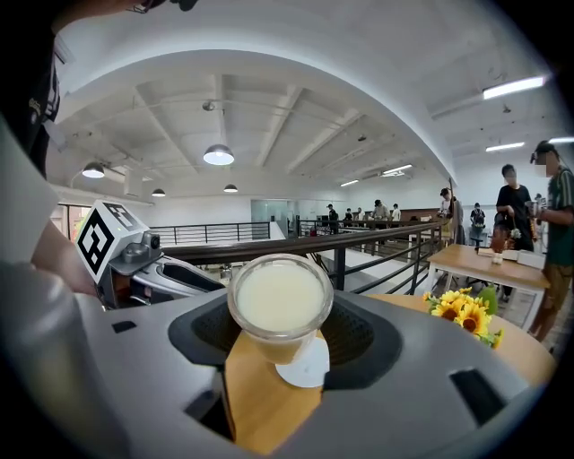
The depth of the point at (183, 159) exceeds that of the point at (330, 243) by 305cm.
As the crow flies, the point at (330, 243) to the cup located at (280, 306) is 69cm.
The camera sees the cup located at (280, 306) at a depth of 6cm.
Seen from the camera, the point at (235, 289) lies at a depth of 7cm.
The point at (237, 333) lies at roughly 7cm from the camera.
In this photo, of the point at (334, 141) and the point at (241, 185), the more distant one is the point at (241, 185).
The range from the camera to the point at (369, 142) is 324cm.
